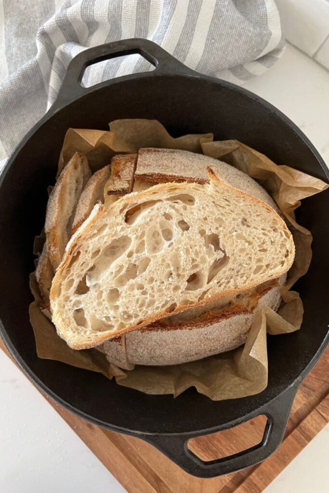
Would the round bread loaf at <210, 316> make it through a 0.3 m-wide passage? -> Yes
Please, the length of the slice of sourdough bread at <164, 258>, in meters? -> 0.190
please estimate depth for the round bread loaf at <210, 316>
I need it in meters. -> 0.592
